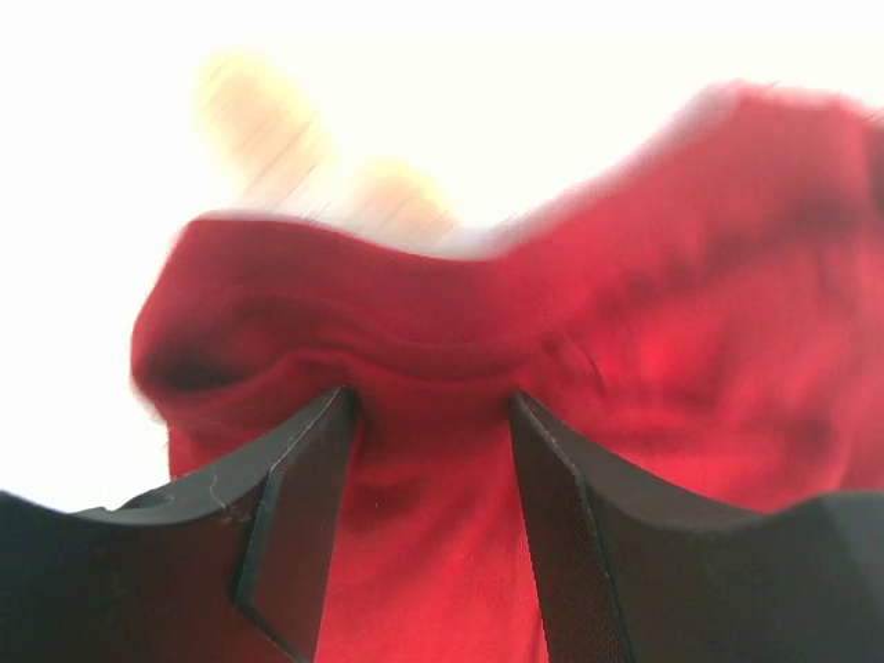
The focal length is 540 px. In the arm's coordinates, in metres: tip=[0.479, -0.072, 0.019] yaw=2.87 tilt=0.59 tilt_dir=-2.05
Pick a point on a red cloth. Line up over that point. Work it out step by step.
Red cloth: pixel (688, 311)
Going straight down, the gripper lands at: (426, 402)
Gap right in the picture ≈ 0.071 m
Gap up in the picture ≈ 0.026 m
Picture right, in the arm's axes = (cos(yaw), sin(yaw)) = (cos(2.87), sin(2.87)) = (-0.963, 0.268)
Picture up, in the arm's axes = (-sin(yaw), cos(yaw)) = (-0.268, -0.963)
Move = gap right × picture right + gap up × picture up = 0.071 × (-0.963, 0.268) + 0.026 × (-0.268, -0.963) = (-0.075, -0.006) m
Goal = tip + move = (0.479, -0.072) + (-0.075, -0.006) = (0.404, -0.078) m
Length of the move = √((-0.075)² + (-0.006)²) = 0.075 m
Lined up before moving (within 0.02 m)? 0.075 ≥ 0.02, so no
